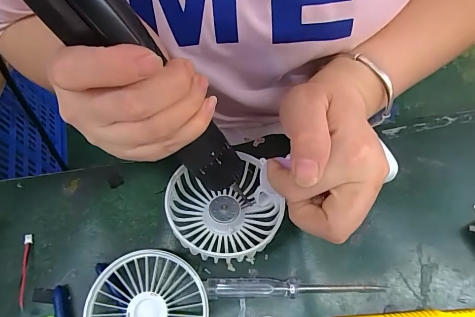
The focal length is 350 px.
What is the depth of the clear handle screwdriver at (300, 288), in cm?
26.7
